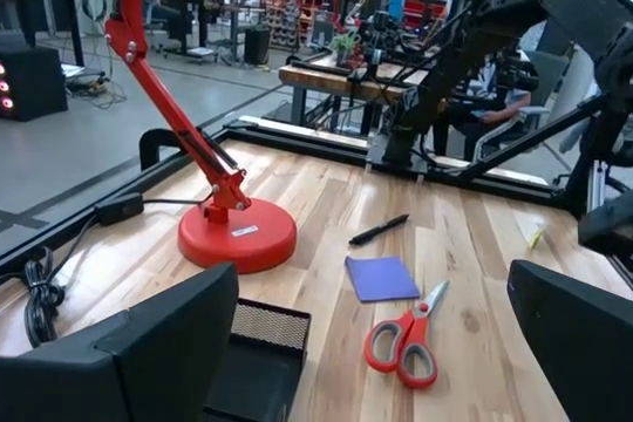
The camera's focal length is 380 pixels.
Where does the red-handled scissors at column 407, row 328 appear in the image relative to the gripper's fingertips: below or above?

Below.

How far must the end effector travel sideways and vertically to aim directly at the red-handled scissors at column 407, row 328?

54 mm right, 194 mm down.

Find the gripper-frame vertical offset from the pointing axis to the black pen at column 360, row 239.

164 mm down.

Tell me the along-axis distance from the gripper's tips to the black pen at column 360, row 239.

400 mm.

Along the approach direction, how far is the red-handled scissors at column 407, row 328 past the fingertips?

237 mm.

